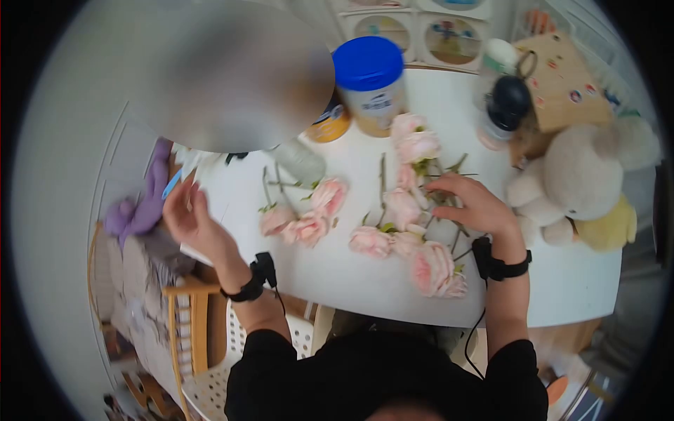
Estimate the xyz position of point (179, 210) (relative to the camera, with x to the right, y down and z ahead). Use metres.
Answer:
(-0.228, -0.003, 0.242)

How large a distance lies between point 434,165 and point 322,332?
56.6 cm

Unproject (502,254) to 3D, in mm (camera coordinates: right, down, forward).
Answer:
(227, 58, 238)

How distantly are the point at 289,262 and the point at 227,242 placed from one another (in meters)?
0.21

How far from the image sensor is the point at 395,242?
34.4 cm

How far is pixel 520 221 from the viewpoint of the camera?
272 mm

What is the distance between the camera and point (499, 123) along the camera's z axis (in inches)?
11.28

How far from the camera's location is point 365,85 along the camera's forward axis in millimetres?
294

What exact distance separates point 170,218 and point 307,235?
0.25m

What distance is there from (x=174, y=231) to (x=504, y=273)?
0.46m

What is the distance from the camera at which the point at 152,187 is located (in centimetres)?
202.2

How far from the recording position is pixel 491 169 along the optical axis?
0.35 m

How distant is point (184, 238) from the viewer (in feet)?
0.74

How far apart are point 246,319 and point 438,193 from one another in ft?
1.35

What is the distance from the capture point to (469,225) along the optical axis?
0.27 metres

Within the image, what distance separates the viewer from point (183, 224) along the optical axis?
0.24 meters

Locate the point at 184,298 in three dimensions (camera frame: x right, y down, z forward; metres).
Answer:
(-1.026, 0.559, 1.050)

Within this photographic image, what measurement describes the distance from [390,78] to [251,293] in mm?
411
